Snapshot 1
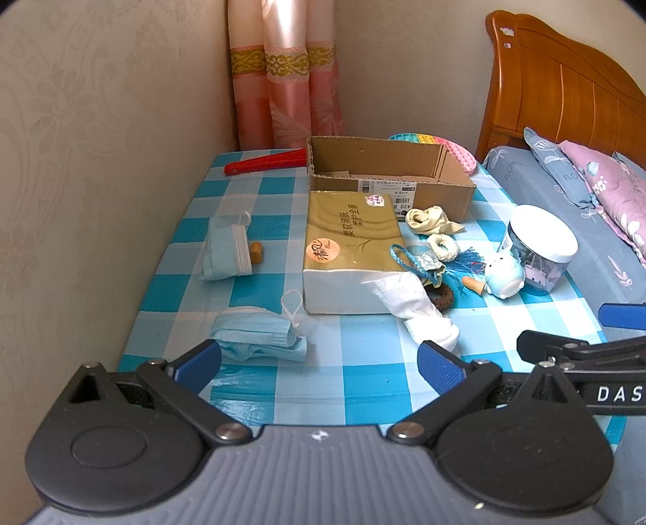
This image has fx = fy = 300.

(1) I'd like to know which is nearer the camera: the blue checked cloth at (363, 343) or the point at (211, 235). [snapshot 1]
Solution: The blue checked cloth at (363, 343).
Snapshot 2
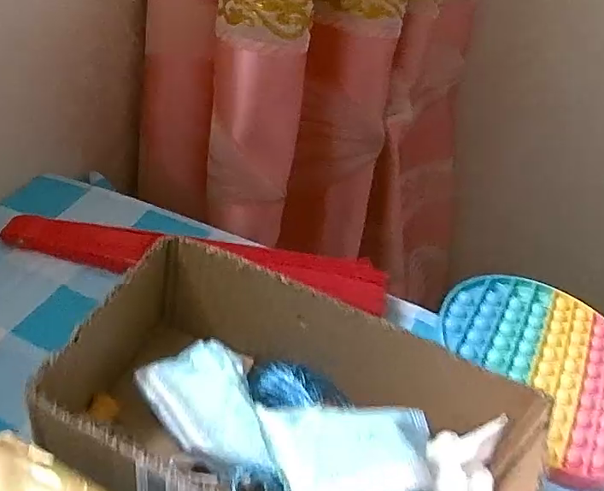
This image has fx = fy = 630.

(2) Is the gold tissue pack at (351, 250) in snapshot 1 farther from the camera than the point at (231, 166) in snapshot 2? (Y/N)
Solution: N.
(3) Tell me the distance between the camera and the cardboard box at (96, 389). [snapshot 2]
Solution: 0.304m.
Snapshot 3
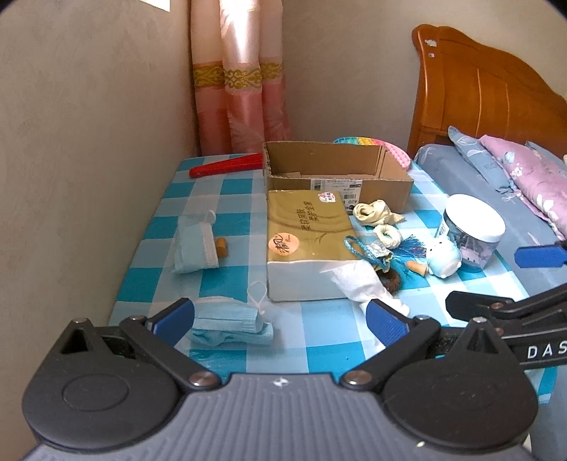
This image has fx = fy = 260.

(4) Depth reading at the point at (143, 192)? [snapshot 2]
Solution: 0.667m.
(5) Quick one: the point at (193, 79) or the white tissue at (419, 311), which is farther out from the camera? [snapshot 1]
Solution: The point at (193, 79).
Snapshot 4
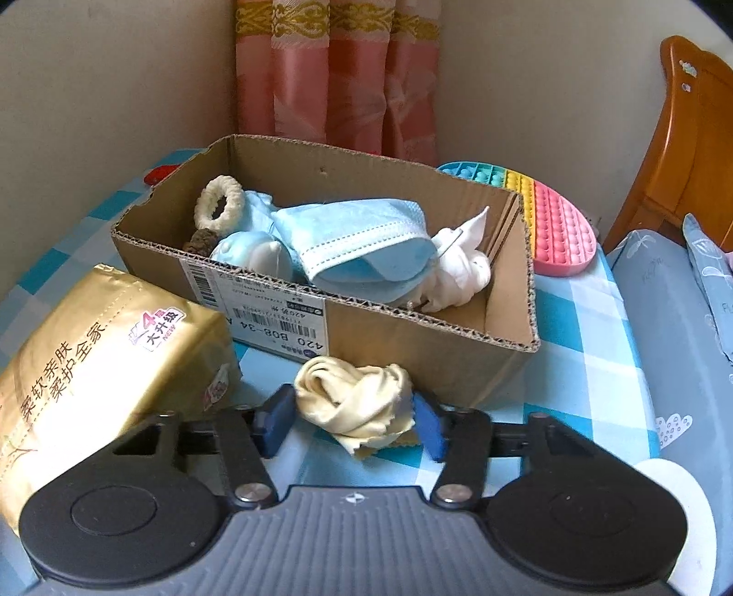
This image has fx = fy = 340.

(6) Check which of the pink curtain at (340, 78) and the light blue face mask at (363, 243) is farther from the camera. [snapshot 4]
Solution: The pink curtain.
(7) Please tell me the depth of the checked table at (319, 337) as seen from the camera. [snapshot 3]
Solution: 0.239m.
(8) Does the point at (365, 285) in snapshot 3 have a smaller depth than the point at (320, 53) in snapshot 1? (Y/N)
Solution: Y.
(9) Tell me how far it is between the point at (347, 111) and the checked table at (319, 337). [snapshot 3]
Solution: 1.176m.
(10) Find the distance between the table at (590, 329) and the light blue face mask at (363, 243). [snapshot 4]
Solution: 0.210m.
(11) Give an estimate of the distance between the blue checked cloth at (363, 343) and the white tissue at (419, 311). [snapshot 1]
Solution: 0.058m.
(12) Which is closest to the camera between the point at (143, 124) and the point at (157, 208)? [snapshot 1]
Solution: The point at (143, 124).
